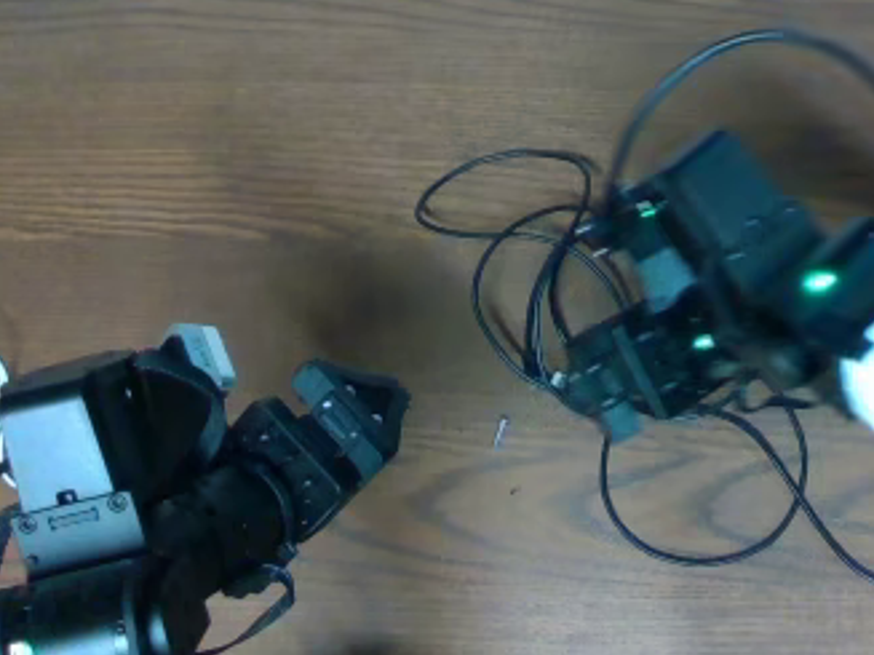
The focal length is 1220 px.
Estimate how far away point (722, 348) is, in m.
0.653
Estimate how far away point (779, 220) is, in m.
0.593
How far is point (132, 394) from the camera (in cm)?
52.9
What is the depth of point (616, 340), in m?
0.693
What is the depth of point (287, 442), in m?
0.605
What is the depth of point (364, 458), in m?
0.615
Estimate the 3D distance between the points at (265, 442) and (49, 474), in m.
0.125
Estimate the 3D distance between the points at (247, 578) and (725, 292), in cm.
29.2
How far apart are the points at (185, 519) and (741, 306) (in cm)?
28.7
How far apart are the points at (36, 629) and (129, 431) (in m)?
0.098
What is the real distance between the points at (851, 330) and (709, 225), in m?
0.103
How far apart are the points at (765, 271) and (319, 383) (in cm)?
23.2
